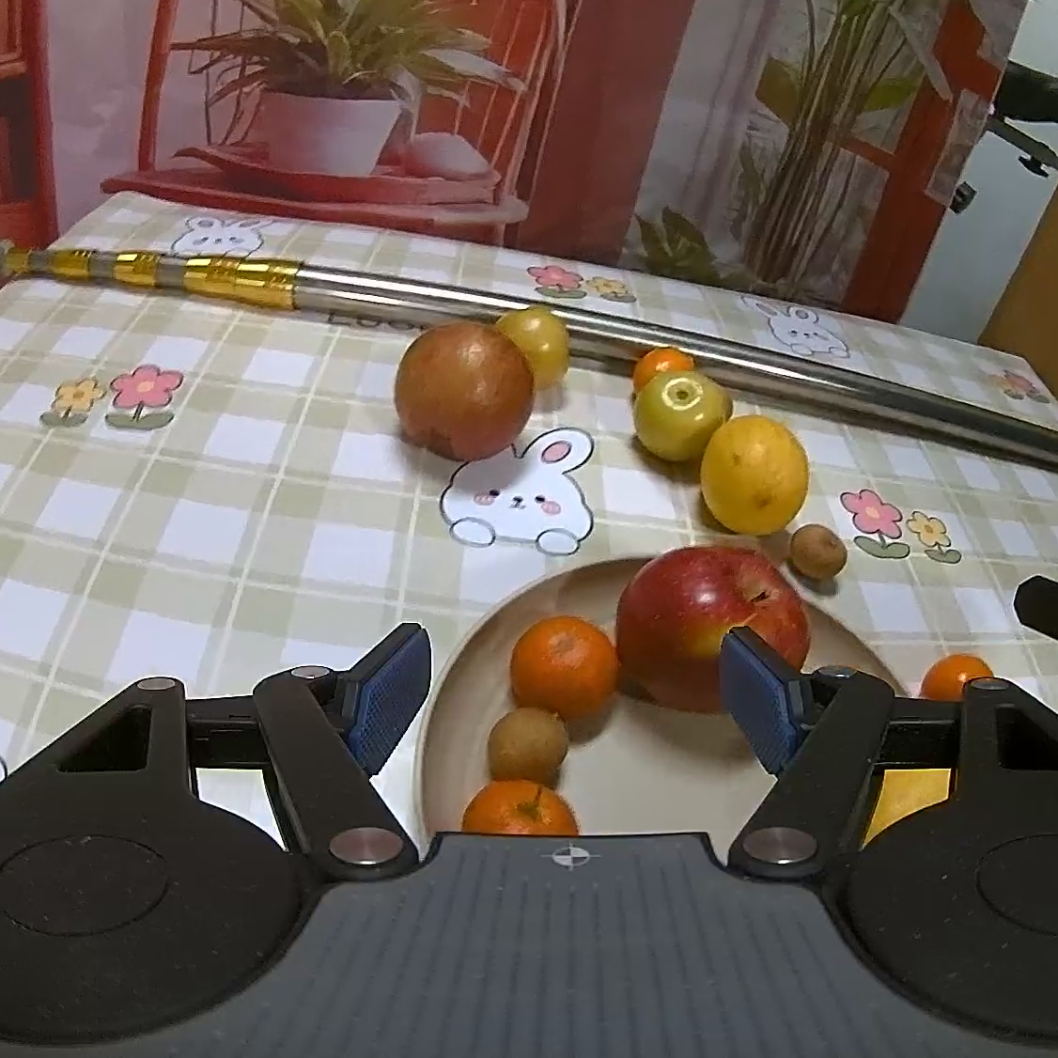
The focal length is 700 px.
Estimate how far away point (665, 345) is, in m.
0.420
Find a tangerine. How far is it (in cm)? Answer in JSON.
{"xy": [563, 669], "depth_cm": 22.7}
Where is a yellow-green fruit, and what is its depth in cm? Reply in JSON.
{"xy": [536, 330], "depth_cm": 36.8}
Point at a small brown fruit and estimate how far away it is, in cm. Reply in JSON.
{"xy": [526, 741], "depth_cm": 20.8}
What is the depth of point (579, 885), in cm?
5.5
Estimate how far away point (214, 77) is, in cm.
54.0
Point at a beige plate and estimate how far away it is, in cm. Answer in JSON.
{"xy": [645, 767], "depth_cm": 23.4}
